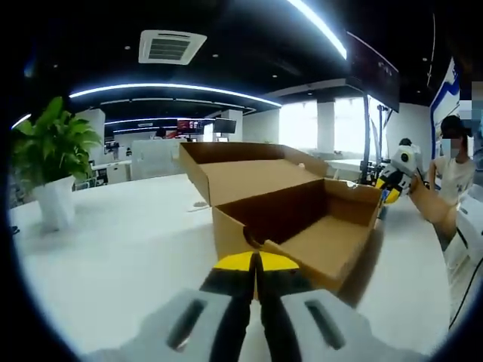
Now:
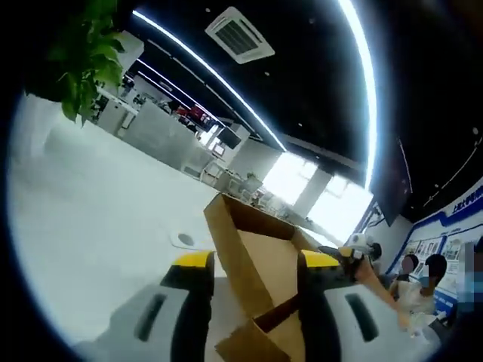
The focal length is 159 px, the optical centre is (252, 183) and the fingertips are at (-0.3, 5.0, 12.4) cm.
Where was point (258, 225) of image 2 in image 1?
[235, 156]
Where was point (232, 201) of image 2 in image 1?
[190, 145]
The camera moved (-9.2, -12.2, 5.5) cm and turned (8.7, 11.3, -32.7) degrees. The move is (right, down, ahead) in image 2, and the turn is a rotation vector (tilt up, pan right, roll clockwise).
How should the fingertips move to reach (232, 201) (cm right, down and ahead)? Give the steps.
Same point in image 1: (190, 145)
Lens distortion: too large to triangulate
Estimated depth: about 20.8 cm
Right of the camera = (x - centre x) * depth / focal length = (232 - 252) * 20.8 / 159 = -2.6 cm
Down from the camera = (y - centre y) * depth / focal length = (201 - 183) * 20.8 / 159 = 2.4 cm
From the fingertips = (right, down, depth) - fingertips = (-2.6, 2.4, 20.8) - (-0.3, 5.0, 12.4) = (-2.3, -2.6, 8.4) cm
Between the fingers? no
